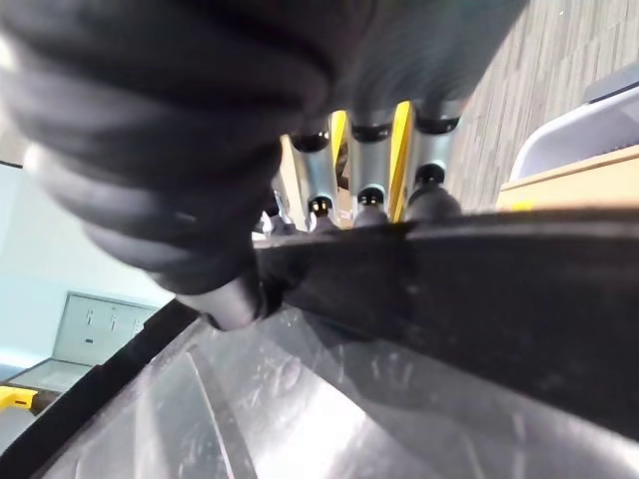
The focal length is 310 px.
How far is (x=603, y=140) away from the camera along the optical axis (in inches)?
13.83

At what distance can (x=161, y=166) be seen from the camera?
2.78 inches

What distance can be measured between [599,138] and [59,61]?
487 millimetres

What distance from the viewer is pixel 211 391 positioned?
0.138m

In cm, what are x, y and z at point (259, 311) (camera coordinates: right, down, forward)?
(-2.2, 2.7, 15.0)

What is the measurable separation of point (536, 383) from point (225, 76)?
122mm

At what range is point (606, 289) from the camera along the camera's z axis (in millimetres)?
88

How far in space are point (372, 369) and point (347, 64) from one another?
10.5 cm

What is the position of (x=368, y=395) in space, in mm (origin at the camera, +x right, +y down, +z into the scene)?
(22, 48, 107)

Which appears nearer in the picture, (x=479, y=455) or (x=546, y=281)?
(x=479, y=455)

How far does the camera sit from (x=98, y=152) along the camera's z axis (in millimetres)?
68

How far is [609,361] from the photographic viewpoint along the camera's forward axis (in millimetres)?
88

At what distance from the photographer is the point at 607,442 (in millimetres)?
61

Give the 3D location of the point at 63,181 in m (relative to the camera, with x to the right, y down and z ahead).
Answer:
(-0.058, -0.018, 0.077)

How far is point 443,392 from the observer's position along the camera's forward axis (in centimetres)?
9.6

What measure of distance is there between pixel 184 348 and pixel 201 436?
0.068m

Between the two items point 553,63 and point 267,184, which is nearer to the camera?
point 267,184

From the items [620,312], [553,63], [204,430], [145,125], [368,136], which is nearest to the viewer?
[145,125]

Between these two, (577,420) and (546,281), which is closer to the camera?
(577,420)

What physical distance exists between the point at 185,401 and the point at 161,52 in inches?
5.29

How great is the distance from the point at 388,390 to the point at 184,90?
0.321 feet

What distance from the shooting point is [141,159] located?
69 millimetres

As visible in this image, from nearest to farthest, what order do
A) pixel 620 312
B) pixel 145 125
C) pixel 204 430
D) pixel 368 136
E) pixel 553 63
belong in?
1. pixel 145 125
2. pixel 620 312
3. pixel 204 430
4. pixel 368 136
5. pixel 553 63
